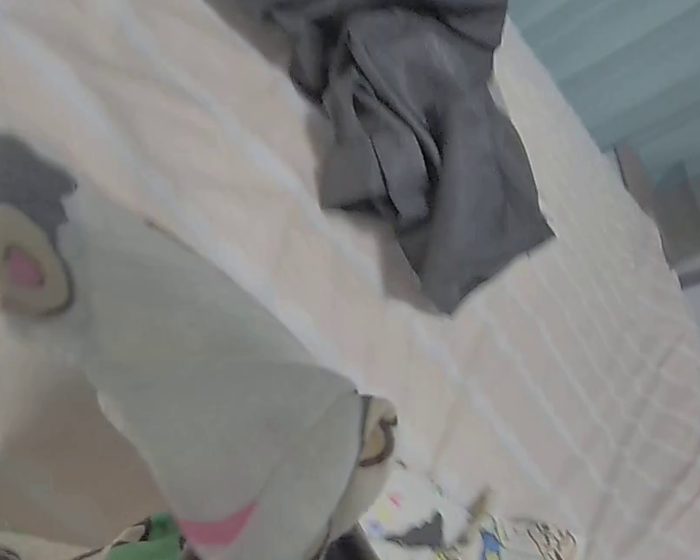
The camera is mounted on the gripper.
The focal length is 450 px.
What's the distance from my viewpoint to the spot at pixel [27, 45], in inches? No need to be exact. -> 7 inches from the camera.
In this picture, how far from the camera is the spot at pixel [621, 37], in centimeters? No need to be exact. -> 114 centimeters from the camera.
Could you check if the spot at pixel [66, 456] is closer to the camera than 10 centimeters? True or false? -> False
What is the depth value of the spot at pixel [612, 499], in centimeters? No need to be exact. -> Close to 54 centimeters.
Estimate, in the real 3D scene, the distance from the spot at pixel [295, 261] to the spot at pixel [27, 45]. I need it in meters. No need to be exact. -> Roughly 0.21 meters.
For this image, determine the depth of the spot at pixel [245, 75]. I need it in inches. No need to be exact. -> Its depth is about 12 inches.
